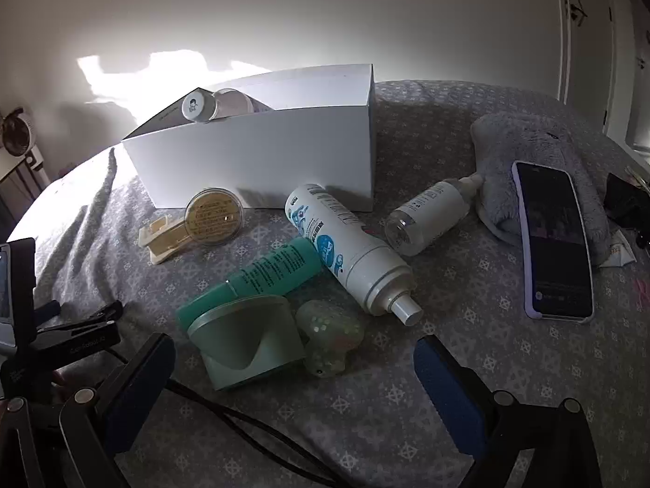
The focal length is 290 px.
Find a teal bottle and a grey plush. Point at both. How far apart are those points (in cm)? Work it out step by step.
Teal bottle: at (279, 272), depth ≈ 22.4 cm
Grey plush: at (504, 138), depth ≈ 25.8 cm
Difference across the image ≈ 31.4 cm
Depth difference = 25.8 − 22.4 = 3.4 cm
Straight-line distance = √(difference across the image² + depth difference²) = √(31.4² + 3.4²) = 31.6 cm
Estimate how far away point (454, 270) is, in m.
0.213
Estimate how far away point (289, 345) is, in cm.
16.7
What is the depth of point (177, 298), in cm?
25.5
